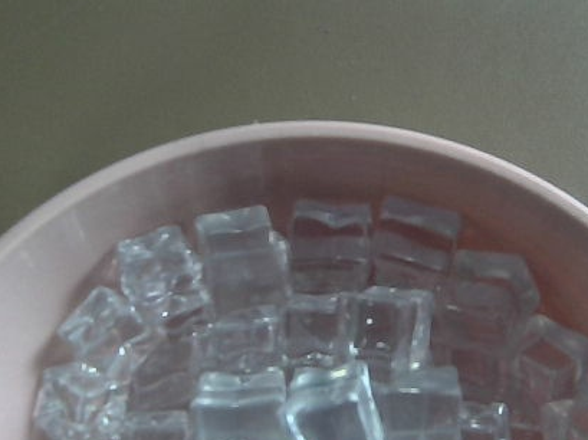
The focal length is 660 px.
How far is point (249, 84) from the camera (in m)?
0.238
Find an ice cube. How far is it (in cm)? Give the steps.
Pixel: (331, 413)
Endpoints: (293, 432), (378, 420)
Size in pixels = sqrt((378 - 293)**2 + (432 - 420)**2) = 86 px
Actual size ~ 2.3 cm
Depth = focal length * actual size / size in pixels = 660 * 2.3 / 86 = 17.7 cm
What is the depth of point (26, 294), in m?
0.162
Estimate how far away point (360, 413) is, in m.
0.176
